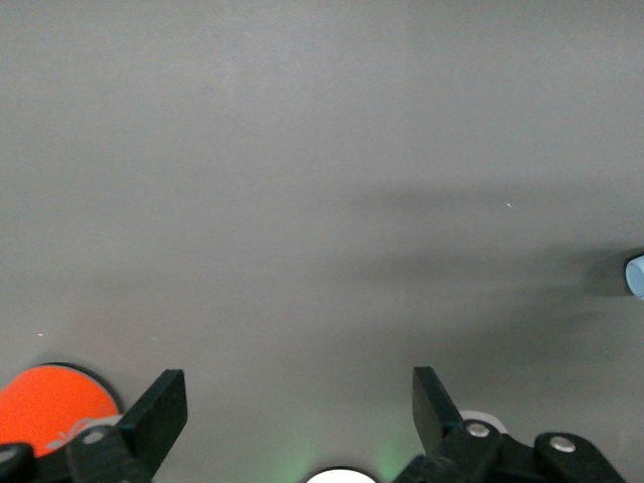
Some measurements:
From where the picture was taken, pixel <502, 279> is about 21 in away.
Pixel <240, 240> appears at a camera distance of 21 in.
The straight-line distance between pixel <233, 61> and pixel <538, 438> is 19 in.
